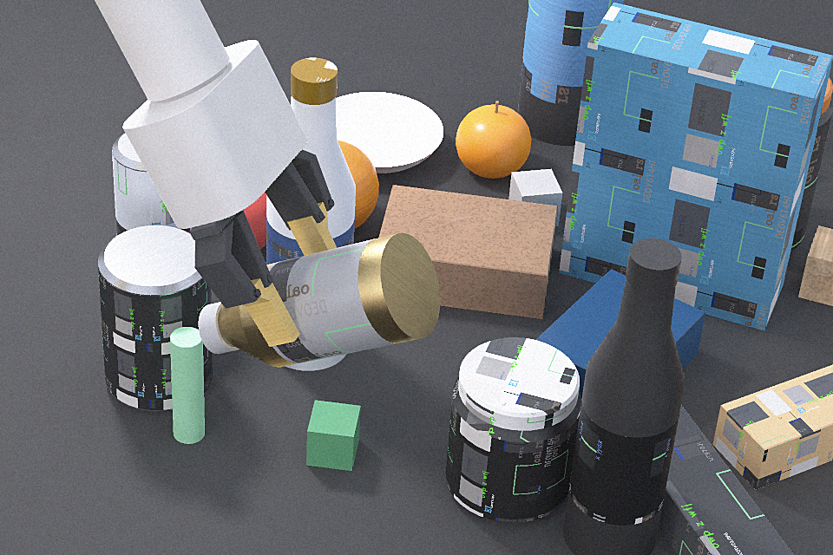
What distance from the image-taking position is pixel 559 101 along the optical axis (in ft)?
5.16

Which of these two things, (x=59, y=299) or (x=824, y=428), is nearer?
(x=824, y=428)

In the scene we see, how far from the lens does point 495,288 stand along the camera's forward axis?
140.6 centimetres

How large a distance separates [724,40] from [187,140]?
0.48m

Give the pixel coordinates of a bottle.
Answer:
(628, 414)

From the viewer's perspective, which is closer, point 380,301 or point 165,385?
point 380,301

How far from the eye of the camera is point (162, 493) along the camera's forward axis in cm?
125.7

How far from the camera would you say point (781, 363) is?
1393 mm

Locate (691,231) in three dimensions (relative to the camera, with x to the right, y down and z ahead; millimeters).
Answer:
(199, -33, 1394)

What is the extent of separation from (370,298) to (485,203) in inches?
16.56

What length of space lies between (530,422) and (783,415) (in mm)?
200

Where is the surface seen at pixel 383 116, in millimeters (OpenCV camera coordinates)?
(-28, -134, 1600)

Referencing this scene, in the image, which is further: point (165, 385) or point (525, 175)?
point (525, 175)

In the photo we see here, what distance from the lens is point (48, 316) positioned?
139.0 centimetres

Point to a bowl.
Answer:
(388, 128)

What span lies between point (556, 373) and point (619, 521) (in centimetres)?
10.1

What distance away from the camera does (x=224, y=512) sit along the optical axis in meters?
1.25

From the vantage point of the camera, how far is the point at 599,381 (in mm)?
1148

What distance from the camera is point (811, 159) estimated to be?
1.44 meters
